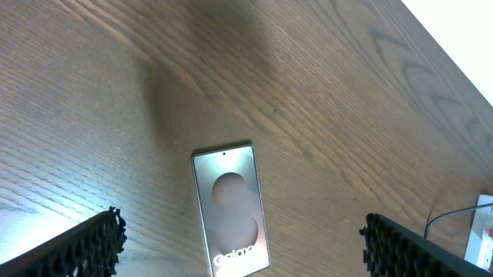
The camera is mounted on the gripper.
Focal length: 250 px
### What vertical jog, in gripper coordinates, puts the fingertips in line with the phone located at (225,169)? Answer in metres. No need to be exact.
0.09 down

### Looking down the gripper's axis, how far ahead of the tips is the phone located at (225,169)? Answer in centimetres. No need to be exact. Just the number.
18

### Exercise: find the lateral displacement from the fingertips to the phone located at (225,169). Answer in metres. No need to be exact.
0.03 left

